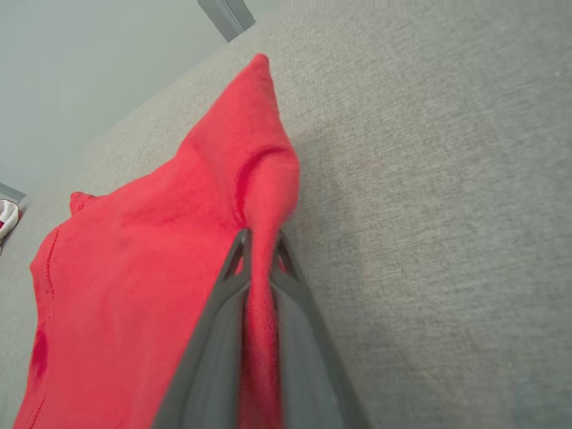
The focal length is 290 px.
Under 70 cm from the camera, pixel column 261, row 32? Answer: yep
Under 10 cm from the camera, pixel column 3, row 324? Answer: nope
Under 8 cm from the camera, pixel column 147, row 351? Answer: nope
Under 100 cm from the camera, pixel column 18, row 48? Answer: yep
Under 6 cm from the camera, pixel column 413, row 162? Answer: nope
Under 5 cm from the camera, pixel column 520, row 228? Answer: nope
